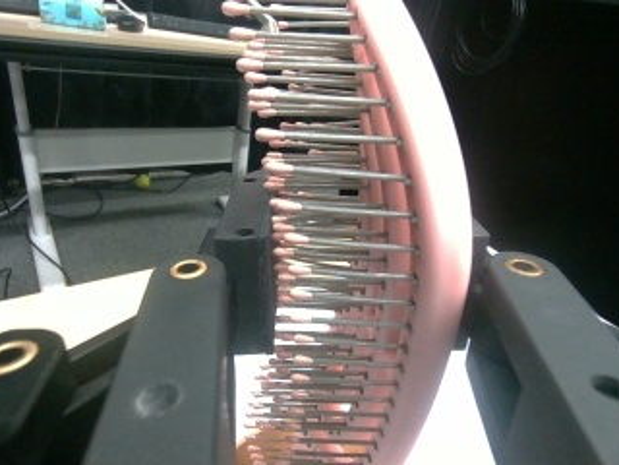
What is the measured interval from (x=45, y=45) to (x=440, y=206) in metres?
0.944

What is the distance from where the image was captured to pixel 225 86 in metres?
1.621

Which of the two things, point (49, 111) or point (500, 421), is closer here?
point (500, 421)

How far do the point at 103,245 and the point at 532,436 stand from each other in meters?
1.671

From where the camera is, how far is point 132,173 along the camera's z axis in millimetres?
1944

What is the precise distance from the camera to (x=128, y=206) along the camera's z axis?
5.911 ft

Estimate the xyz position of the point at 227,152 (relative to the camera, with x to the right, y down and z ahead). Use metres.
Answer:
(-0.341, -0.334, 1.753)

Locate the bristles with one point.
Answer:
(327, 241)

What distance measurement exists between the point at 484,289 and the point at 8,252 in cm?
164.1

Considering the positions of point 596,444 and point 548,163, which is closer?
point 596,444

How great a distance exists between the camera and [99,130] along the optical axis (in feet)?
4.762

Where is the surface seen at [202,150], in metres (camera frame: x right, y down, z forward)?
(-0.431, -0.331, 1.692)

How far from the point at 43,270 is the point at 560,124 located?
5.123ft

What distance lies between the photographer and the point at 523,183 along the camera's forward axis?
1176 millimetres

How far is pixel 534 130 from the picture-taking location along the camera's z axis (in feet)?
3.712

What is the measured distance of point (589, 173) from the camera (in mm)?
1022

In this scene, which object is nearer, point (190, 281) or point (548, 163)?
point (190, 281)

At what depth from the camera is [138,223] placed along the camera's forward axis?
1.701m
